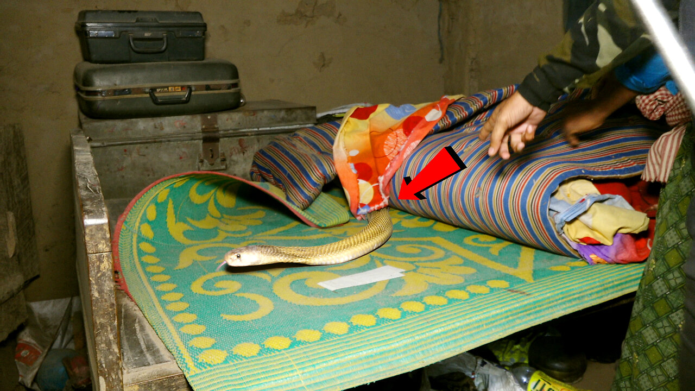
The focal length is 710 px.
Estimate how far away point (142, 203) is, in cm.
160.1
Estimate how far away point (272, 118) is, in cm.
222.9
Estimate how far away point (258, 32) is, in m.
2.66
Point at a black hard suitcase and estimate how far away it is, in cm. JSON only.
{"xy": [156, 88], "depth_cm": 209.1}
